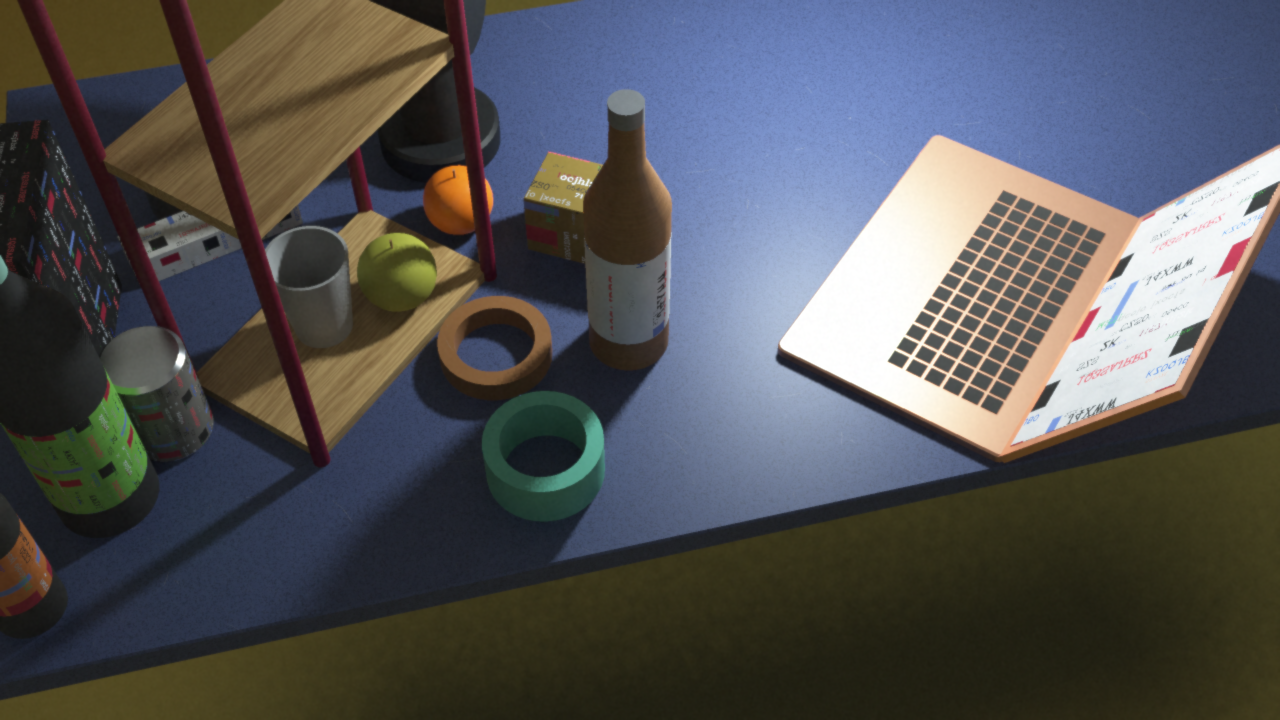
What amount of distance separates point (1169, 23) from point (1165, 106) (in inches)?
5.67

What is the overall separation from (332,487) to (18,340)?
31.4cm

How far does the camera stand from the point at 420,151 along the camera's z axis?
4.806 feet

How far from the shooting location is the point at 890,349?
133.7 centimetres

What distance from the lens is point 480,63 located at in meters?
1.600

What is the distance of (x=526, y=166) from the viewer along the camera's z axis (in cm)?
150.1

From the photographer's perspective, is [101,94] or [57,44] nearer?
[57,44]

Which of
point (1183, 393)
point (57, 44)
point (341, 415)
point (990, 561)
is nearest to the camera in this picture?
point (57, 44)

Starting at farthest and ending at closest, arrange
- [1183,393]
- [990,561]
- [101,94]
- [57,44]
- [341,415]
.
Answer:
[990,561] > [101,94] > [341,415] > [1183,393] > [57,44]

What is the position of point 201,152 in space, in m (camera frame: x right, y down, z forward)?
(-0.337, -0.159, 1.092)

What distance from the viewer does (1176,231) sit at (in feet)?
4.367

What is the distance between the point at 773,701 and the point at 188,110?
104.8 cm

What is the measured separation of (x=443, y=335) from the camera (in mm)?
1332

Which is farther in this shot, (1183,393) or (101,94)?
(101,94)

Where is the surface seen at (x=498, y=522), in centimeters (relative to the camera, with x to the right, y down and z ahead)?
(-12.3, 14.1, 123.7)

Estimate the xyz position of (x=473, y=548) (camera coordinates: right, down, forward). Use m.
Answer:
(-0.143, 0.162, 1.221)

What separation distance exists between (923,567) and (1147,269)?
0.687m

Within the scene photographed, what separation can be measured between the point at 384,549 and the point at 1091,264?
2.409ft

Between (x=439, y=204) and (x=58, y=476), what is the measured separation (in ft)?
1.454

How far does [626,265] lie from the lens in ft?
3.996

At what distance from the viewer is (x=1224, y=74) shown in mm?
1587

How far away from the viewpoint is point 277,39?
117.2cm

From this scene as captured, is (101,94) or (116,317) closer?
(116,317)
